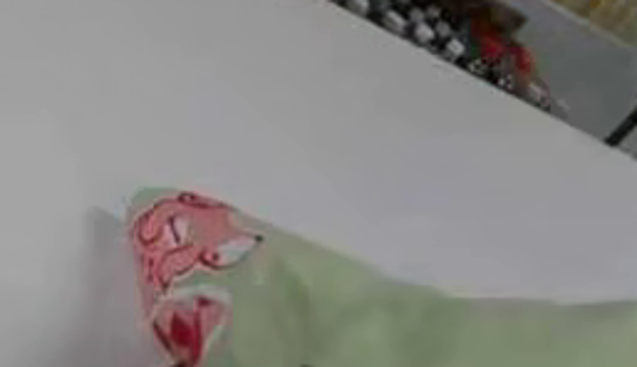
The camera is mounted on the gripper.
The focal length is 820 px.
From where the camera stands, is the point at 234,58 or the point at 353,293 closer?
the point at 353,293
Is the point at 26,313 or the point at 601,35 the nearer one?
the point at 26,313
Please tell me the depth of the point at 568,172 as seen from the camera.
23.8 inches
